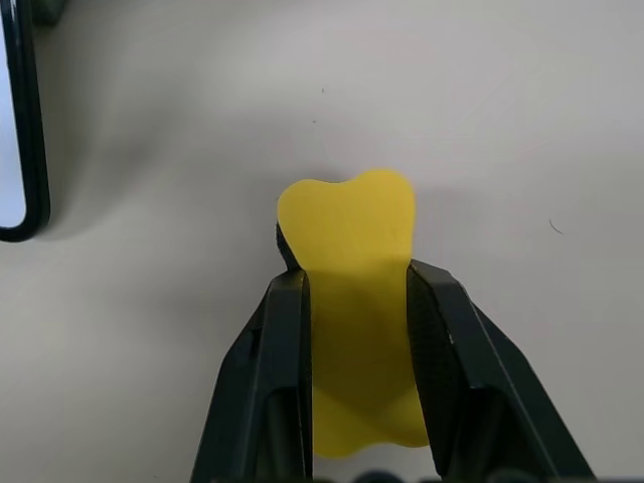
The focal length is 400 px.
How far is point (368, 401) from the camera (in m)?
0.090
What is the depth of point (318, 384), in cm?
9.0
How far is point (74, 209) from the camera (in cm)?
11.0
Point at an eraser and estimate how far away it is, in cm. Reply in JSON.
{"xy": [350, 242], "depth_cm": 9.3}
